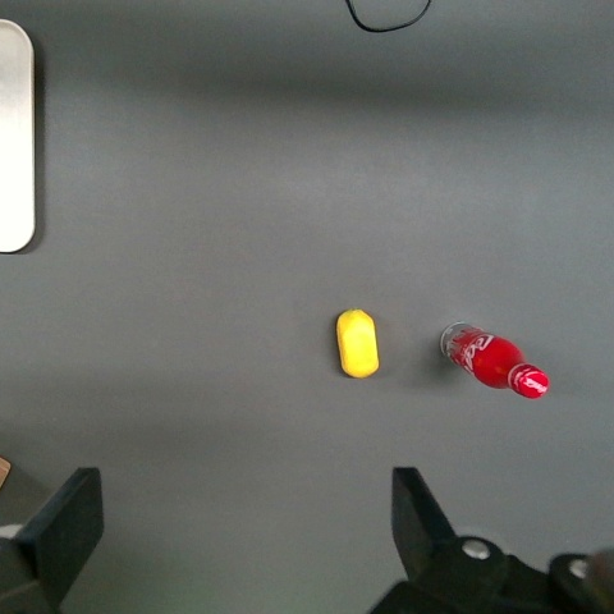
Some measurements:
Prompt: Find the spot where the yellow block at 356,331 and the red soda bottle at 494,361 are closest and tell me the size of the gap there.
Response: ~78 mm

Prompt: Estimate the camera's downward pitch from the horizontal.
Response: ~82°

